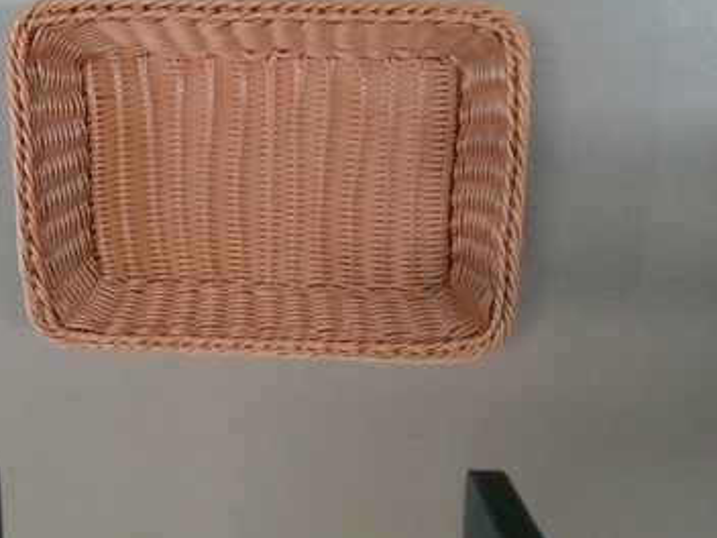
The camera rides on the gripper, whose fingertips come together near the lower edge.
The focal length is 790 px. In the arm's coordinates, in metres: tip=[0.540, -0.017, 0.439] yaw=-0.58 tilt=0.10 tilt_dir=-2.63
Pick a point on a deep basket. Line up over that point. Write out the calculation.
Deep basket: at (33, 186)
Where the gripper would land: (296, 195)
Gap right in the picture ≈ -0.180 m
Gap up in the picture ≈ 0.017 m
Picture right, in the arm's axes = (cos(yaw), sin(yaw)) = (cos(-0.58), sin(-0.58)) = (0.836, -0.548)
Picture up, in the arm's axes = (-sin(yaw), cos(yaw)) = (0.548, 0.836)
Move = gap right * picture right + gap up * picture up = -0.180 * (0.836, -0.548) + 0.017 * (0.548, 0.836) = (-0.141, 0.113) m
New position = tip + move = (0.540, -0.017) + (-0.141, 0.113) = (0.399, 0.096) m
Distance to move = sqrt((-0.141)^2 + 0.113^2) = 0.181 m
Lined up already (within 0.02 m)? 0.181 >= 0.02, so no
